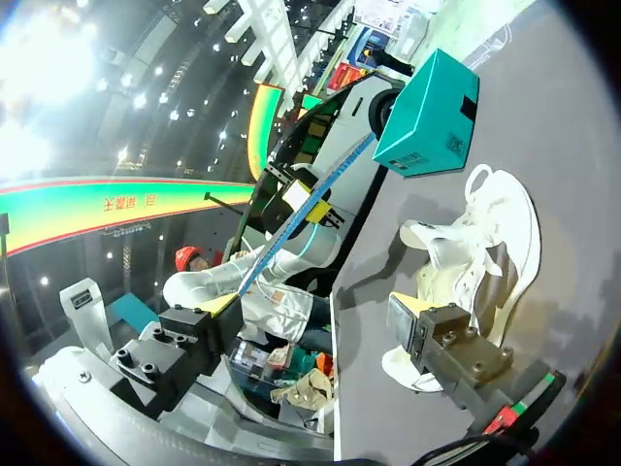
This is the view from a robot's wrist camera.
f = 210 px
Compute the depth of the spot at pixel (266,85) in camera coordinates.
223.6 inches
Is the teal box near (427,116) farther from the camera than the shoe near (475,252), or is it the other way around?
The teal box
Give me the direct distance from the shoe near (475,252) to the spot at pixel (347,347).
20.1 inches
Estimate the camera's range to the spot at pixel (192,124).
182.6 inches
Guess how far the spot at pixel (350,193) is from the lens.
103.4 inches
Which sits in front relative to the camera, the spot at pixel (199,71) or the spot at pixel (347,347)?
The spot at pixel (347,347)
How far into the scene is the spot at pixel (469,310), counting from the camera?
5.1 inches
